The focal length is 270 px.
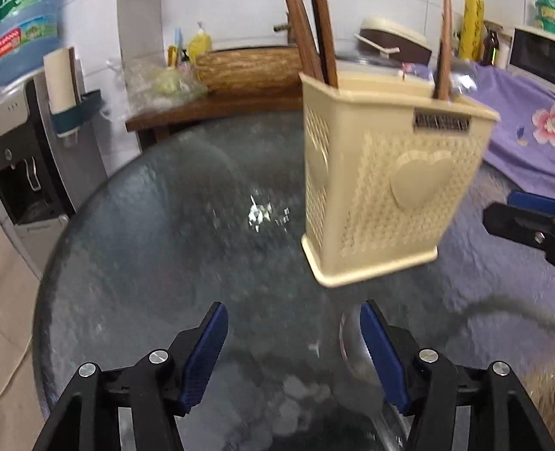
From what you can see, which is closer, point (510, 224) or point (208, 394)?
point (510, 224)

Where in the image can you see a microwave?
(554, 58)

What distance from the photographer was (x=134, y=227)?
0.29m

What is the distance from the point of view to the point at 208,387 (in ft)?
0.52

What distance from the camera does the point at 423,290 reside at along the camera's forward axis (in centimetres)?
21.0

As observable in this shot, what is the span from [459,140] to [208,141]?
42.4 cm

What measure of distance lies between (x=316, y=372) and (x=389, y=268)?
0.12 metres

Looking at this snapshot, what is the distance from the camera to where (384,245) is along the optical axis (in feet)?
0.67

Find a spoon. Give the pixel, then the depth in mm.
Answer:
[351, 342], 181 mm

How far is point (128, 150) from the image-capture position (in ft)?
2.57

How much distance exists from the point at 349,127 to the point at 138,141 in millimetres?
847

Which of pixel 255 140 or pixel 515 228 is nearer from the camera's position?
pixel 515 228

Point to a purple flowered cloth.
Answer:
[554, 135]

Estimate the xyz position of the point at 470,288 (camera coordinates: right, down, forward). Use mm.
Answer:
(191, 62, 206)

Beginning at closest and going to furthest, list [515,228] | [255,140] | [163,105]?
[515,228]
[255,140]
[163,105]

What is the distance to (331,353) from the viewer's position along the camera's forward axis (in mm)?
175

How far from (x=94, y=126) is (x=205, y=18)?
2.028 ft

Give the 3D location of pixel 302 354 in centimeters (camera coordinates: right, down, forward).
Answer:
(1.7, 9.4, 17.6)

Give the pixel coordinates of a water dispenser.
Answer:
(20, 126)

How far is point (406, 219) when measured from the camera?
18.5cm

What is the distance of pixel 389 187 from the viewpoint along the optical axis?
159 millimetres
